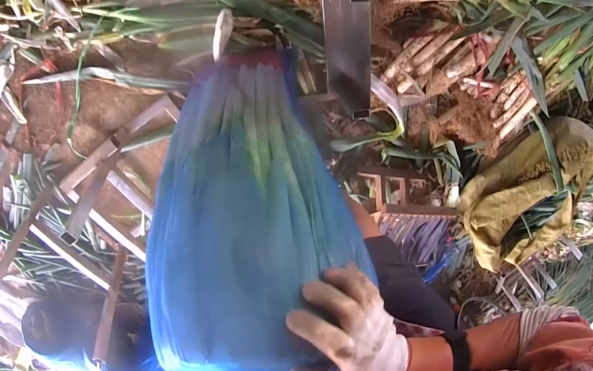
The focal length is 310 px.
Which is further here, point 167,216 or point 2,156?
point 2,156

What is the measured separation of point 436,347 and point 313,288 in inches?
6.26

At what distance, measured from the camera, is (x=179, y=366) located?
0.877 ft

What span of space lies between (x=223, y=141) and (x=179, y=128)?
143mm

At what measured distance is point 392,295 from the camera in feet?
1.46

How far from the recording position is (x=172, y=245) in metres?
0.32

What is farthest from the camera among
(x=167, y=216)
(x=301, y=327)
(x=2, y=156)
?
(x=2, y=156)

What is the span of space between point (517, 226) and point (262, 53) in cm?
95.8

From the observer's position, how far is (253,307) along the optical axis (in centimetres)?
26.4

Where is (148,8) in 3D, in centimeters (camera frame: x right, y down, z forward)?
(-30.4, -36.9, 52.1)

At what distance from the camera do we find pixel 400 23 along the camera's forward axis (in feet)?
2.25

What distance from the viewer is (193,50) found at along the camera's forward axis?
2.020 feet

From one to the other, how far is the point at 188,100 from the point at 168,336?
445 millimetres

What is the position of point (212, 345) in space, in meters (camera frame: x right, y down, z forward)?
(-0.075, 0.150, 0.255)

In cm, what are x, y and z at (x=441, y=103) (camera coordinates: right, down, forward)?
(43.9, -23.6, 83.6)

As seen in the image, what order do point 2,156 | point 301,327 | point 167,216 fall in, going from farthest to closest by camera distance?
point 2,156, point 167,216, point 301,327

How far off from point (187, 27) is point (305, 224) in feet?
1.72

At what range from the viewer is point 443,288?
1358 millimetres

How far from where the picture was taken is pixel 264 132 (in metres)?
0.42

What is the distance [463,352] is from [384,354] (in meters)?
0.10

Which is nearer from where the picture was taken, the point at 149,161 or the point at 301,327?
the point at 301,327

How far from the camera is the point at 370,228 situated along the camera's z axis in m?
0.62
